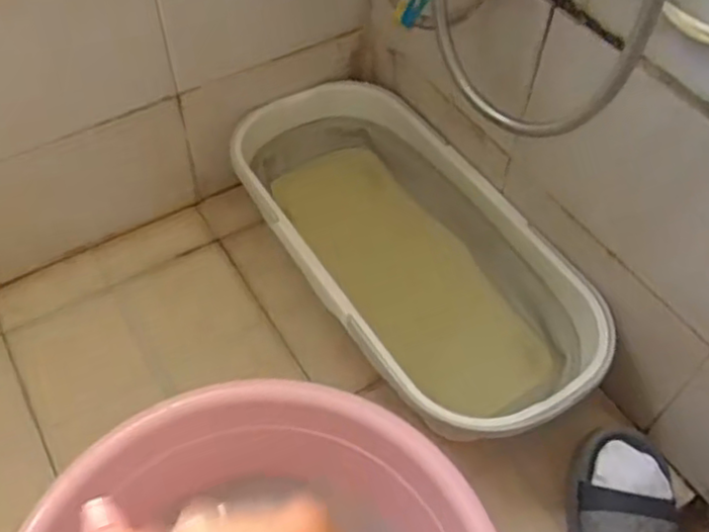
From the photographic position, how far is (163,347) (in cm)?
87.4

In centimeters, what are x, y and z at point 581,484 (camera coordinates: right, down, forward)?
(23.0, 22.3, 72.1)

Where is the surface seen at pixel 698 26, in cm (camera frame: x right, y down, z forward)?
(26.1, -18.2, 54.1)

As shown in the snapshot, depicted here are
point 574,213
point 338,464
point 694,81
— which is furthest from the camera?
point 574,213

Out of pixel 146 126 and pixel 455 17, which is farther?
pixel 146 126

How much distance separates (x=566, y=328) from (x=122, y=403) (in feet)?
1.720

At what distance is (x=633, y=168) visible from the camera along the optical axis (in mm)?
658

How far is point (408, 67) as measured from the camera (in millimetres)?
882

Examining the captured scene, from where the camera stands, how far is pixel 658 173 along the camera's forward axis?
0.635 meters

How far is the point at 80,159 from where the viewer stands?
0.869 meters

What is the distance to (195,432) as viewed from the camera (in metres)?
0.652

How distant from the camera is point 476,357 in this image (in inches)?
33.57

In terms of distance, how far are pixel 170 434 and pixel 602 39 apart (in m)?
0.524

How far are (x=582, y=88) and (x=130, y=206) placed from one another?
0.585 m

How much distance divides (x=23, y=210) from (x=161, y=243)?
0.173 m

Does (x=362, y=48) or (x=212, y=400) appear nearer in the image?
(x=212, y=400)

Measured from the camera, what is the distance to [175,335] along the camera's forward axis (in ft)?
2.902

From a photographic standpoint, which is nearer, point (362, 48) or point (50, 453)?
point (50, 453)

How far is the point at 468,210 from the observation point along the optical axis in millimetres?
892

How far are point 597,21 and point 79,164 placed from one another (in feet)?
2.022

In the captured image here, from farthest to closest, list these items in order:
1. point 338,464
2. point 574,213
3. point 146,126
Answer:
point 146,126, point 574,213, point 338,464

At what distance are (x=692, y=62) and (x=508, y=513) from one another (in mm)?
506

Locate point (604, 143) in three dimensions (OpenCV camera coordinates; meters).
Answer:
(0.239, -0.118, 0.679)
